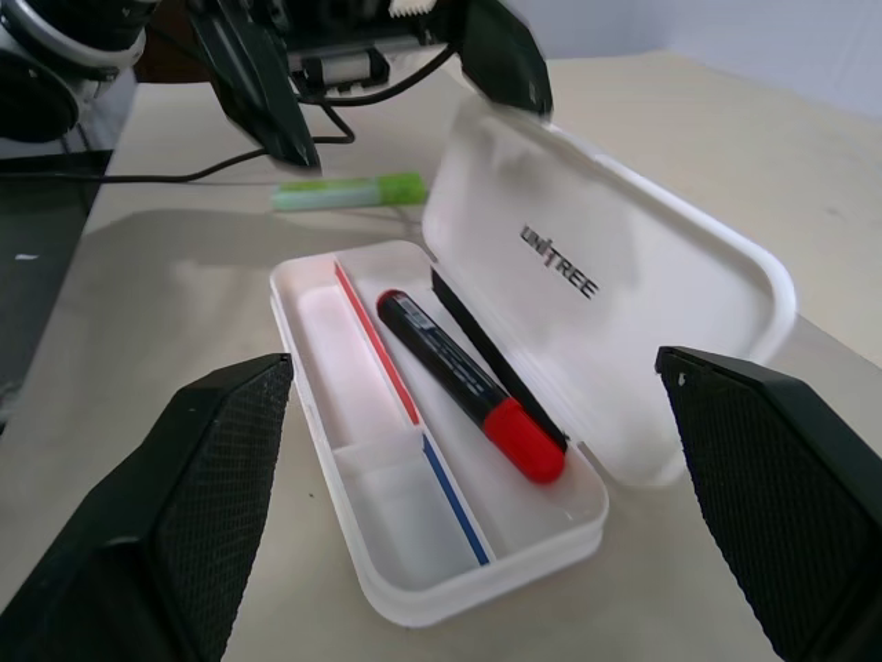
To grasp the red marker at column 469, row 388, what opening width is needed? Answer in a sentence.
For the red marker at column 469, row 388, the width is 1.6 cm.

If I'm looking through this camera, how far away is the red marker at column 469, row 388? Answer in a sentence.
The red marker at column 469, row 388 is at a depth of 21.9 cm.

